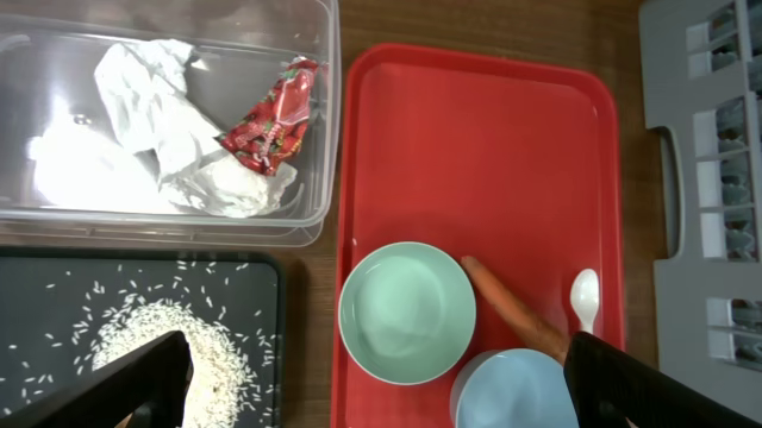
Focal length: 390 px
1. Estimate how much forward motion is left before the fingertips come level with the red tray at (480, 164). In centimetres, please.
31.5 centimetres
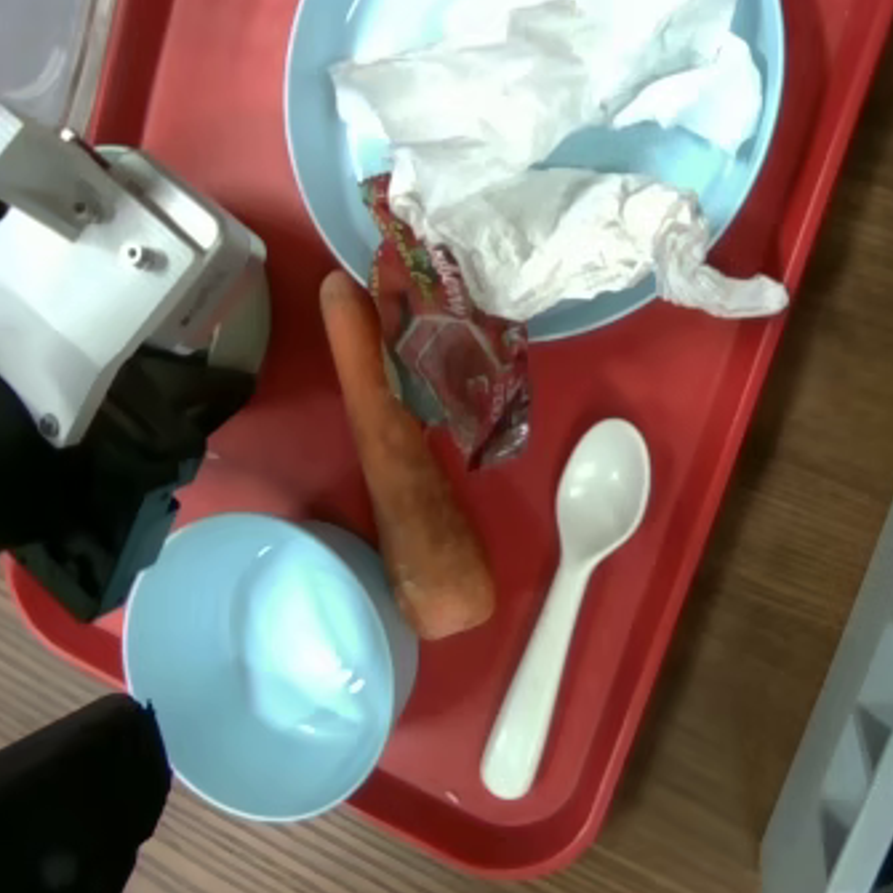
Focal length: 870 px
2. Estimate how much forward motion is left before the fingertips come level with the red tray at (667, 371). In centimetres, please.
22.3 centimetres
